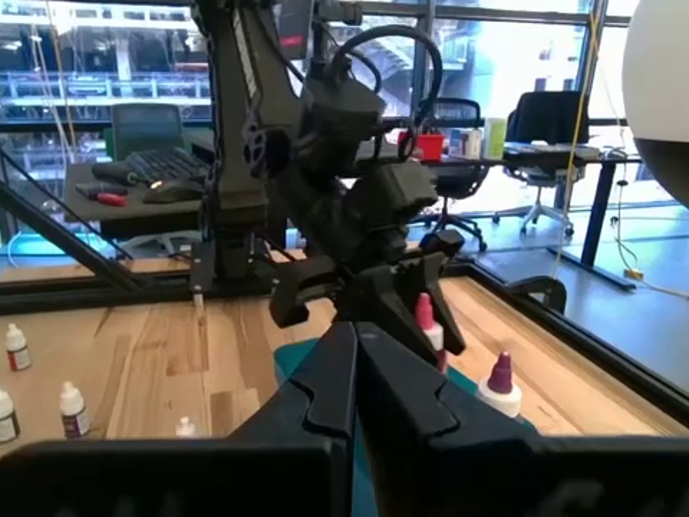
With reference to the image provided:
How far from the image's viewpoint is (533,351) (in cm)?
53.8

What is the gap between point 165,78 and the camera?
2.97m

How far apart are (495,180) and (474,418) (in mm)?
3922

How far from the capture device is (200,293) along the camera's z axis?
1.987 feet

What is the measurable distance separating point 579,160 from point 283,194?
103.95 inches

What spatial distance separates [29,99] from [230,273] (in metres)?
3.08

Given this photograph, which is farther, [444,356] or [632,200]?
[632,200]

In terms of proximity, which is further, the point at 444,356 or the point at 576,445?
the point at 444,356

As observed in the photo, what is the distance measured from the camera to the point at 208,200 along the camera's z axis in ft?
1.94

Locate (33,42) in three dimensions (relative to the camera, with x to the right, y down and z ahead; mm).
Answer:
(-1930, -1342, 2752)

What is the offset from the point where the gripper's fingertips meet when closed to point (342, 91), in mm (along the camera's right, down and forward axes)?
(-6, -147, 249)

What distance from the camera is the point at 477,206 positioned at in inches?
148.87

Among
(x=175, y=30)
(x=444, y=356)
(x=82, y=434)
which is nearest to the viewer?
(x=444, y=356)

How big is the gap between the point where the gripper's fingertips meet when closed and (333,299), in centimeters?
23.0

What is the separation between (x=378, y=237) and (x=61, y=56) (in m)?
3.29

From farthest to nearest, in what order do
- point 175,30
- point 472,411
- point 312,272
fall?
point 175,30
point 312,272
point 472,411

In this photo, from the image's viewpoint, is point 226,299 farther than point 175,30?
No

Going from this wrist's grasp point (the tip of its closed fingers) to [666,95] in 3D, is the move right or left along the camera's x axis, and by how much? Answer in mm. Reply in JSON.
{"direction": "right", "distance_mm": 143}

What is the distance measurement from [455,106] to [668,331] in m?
1.62

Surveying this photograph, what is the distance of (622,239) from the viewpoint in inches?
144.62

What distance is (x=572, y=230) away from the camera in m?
3.74

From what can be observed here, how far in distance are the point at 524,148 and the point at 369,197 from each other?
252.1 centimetres

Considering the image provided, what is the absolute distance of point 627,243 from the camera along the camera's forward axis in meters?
3.58

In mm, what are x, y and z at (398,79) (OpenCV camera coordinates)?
(387, -1303, 3428)

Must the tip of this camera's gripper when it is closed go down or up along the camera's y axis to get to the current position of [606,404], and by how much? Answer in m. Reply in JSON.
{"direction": "down", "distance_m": 0.119}

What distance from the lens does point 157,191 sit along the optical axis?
34.97 inches

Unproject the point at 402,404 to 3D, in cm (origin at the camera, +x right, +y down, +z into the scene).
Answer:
(0.8, 2.1, 6.8)
